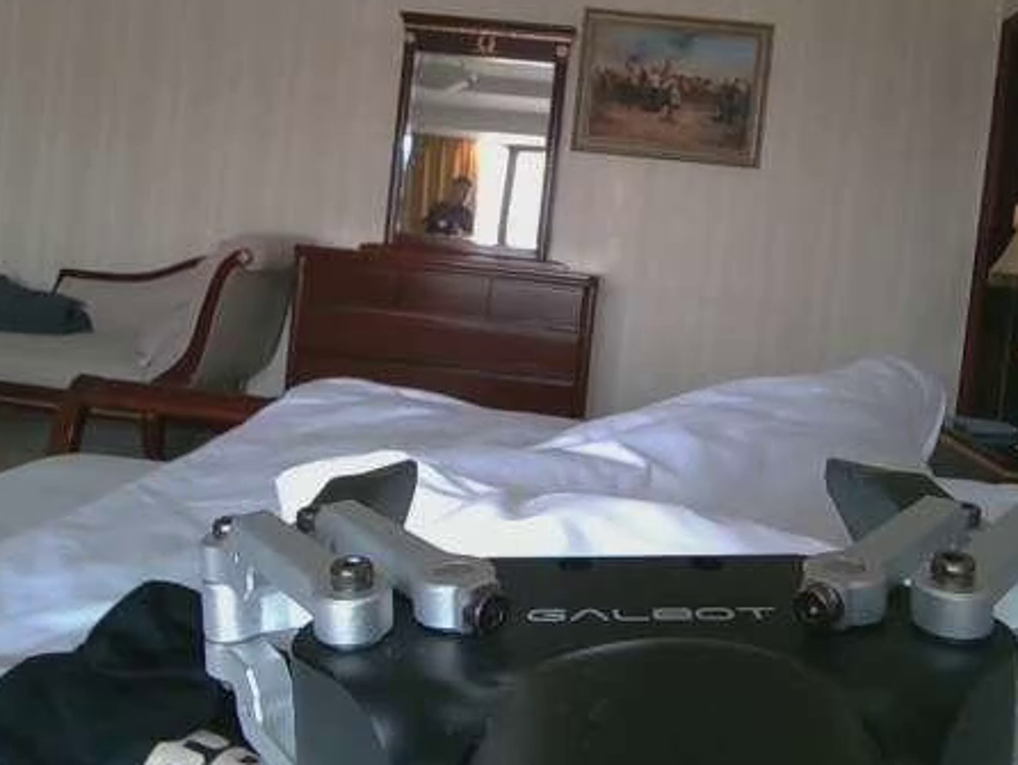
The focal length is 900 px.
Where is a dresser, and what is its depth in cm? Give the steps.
Location: (475, 327)
Endpoints: (295, 308), (590, 342)
Apparent span = sqrt((590 - 295)^2 + (342 - 308)^2) = 297 px
True span: about 109.2 cm
Depth = focal length * true span / apparent span = 900 * 109.2 / 297 = 330.9 cm
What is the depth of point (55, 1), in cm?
378.2
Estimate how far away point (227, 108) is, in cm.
376.5
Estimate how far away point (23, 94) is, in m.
3.795
